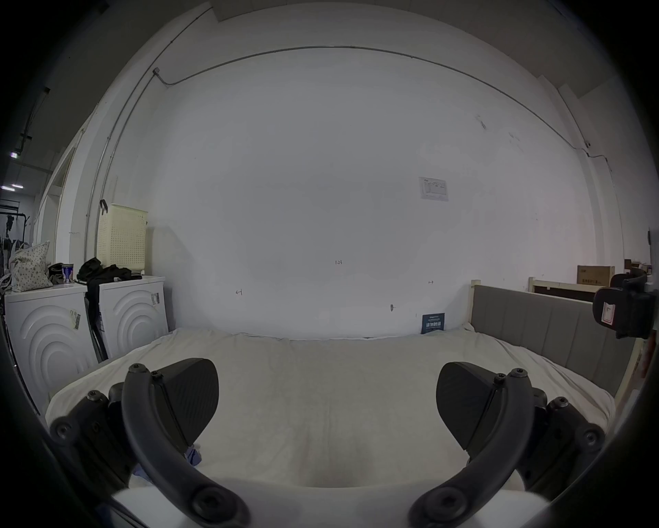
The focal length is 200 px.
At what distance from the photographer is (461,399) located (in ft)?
0.198

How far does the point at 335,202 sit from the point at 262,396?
1.066m

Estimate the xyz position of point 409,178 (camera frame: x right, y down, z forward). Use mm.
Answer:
(530, -576, 1155)

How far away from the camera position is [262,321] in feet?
3.833

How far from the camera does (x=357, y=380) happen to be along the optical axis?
2.145ft

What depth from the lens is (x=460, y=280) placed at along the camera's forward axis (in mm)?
1159

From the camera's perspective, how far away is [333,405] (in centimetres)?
51.0

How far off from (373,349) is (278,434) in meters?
0.674

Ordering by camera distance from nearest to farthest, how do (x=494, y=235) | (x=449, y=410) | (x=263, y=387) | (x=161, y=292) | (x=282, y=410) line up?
(x=449, y=410), (x=282, y=410), (x=263, y=387), (x=161, y=292), (x=494, y=235)

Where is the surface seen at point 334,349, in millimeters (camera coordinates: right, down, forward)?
(22, 435, 944)

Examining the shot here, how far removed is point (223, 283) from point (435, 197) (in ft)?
5.045

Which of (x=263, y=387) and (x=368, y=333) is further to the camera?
(x=368, y=333)

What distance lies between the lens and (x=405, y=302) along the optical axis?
1.163m

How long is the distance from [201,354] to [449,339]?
4.342 feet

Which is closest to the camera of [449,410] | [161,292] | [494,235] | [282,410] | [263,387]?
[449,410]

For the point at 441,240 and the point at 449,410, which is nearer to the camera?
the point at 449,410

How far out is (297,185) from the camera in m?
1.160

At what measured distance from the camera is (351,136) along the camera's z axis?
1.149 m

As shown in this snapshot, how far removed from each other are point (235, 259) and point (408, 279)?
110.9cm

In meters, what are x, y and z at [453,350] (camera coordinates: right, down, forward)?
(0.623, 0.430, 0.793)

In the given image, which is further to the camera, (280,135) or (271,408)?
(280,135)

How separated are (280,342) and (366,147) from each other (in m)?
1.336

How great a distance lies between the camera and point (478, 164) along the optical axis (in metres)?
1.146
